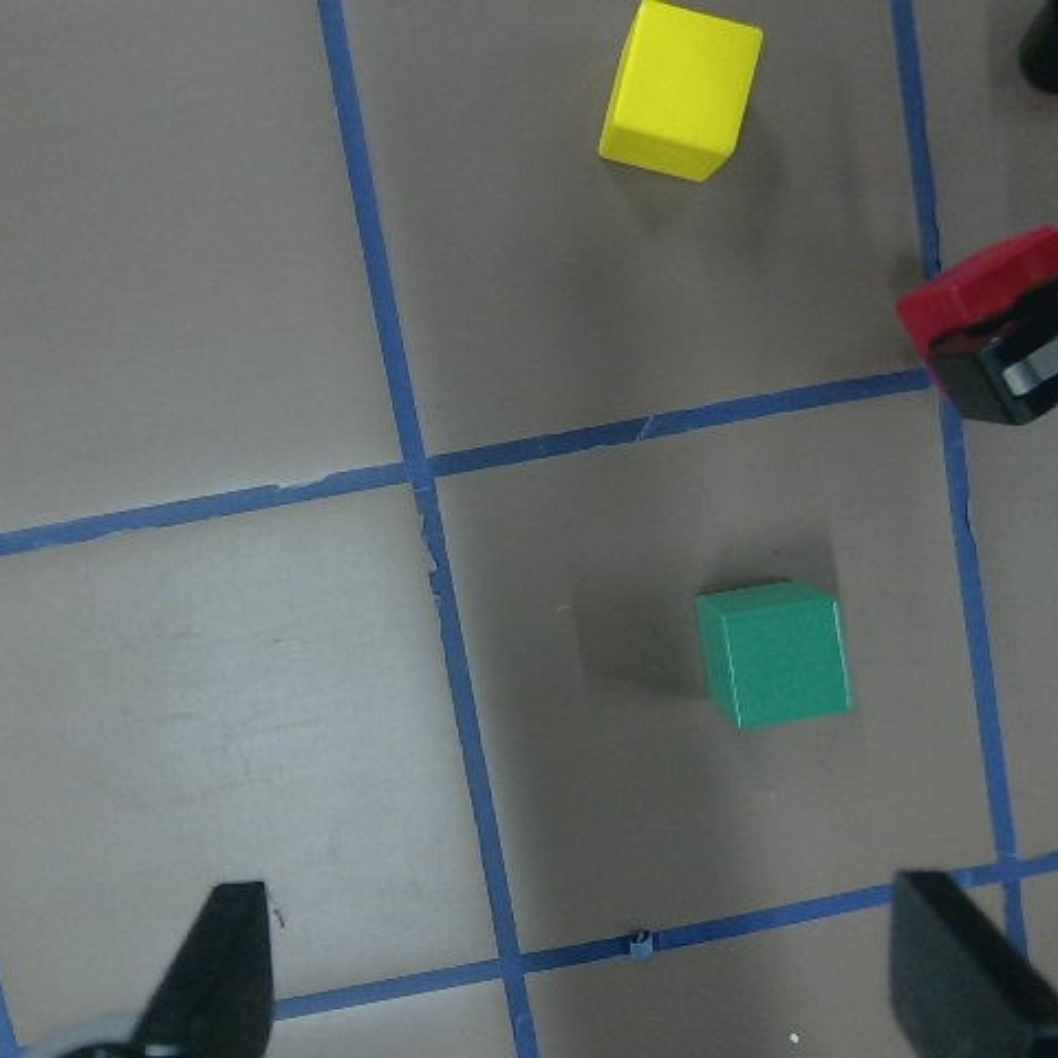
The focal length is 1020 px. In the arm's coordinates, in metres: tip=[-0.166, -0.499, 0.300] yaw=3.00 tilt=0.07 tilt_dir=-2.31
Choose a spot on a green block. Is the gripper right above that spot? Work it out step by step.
Green block: at (774, 649)
Going straight down, the gripper lands at: (501, 620)
Error right in the image ~ 0.109 m
Error up in the image ~ -0.007 m
Image right, in the arm's axes = (cos(yaw), sin(yaw)) = (cos(3.00), sin(3.00)) = (-0.990, 0.141)
Image up, in the arm's axes = (-sin(yaw), cos(yaw)) = (-0.141, -0.990)
Move = error right * image right + error up * image up = 0.109 * (-0.990, 0.141) + (-0.007) * (-0.141, -0.990) = (-0.107, 0.022) m
Goal = tip + move = (-0.166, -0.499) + (-0.107, 0.022) = (-0.273, -0.477) m
Length of the move = sqrt((-0.107)**2 + 0.022**2) = 0.109 m
Lined up (within 0.02 m)? 0.109 >= 0.02, so no
